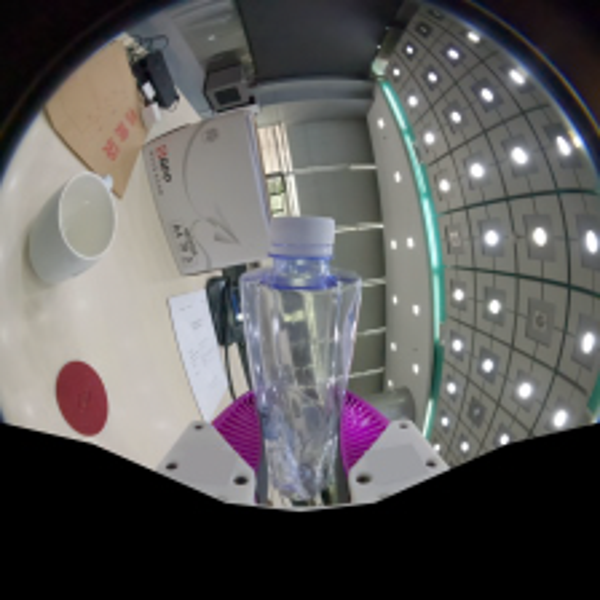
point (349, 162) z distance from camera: 4532mm
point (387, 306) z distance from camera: 5760mm
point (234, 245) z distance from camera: 451mm
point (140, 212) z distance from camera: 328mm
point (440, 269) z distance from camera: 3050mm
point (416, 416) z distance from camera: 4167mm
